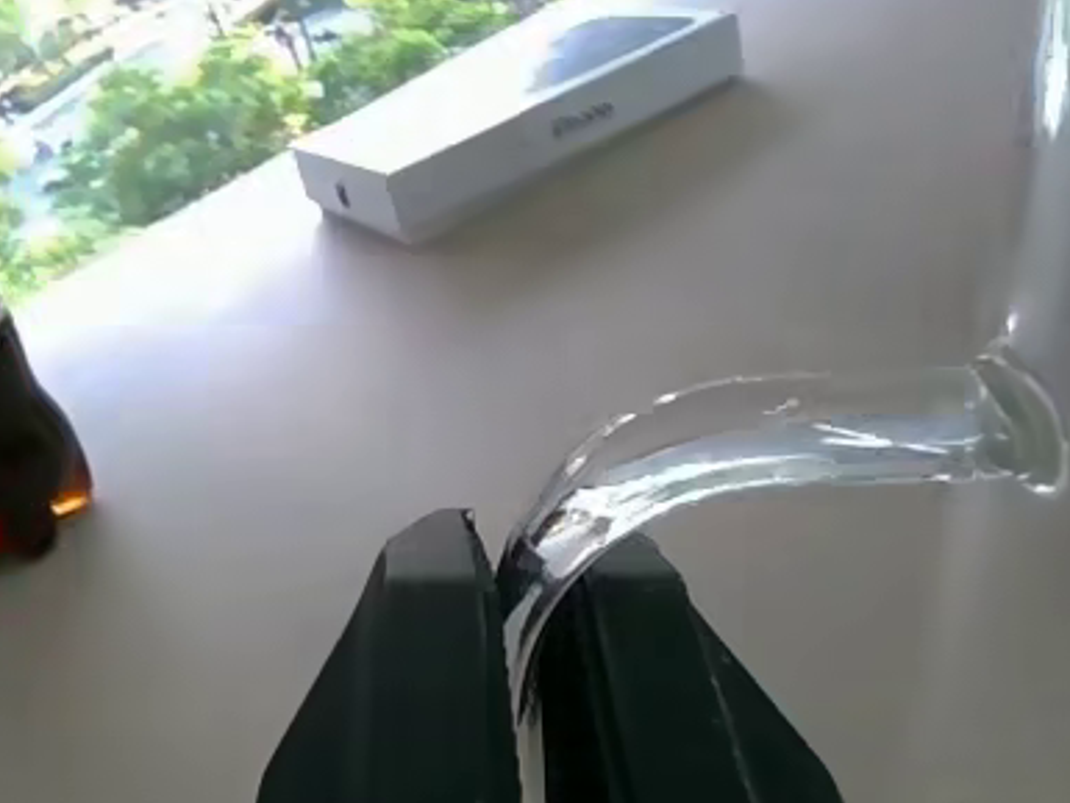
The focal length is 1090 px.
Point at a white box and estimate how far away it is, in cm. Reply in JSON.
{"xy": [526, 120], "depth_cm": 41.8}
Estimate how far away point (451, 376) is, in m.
0.322
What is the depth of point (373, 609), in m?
0.078
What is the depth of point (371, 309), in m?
0.382
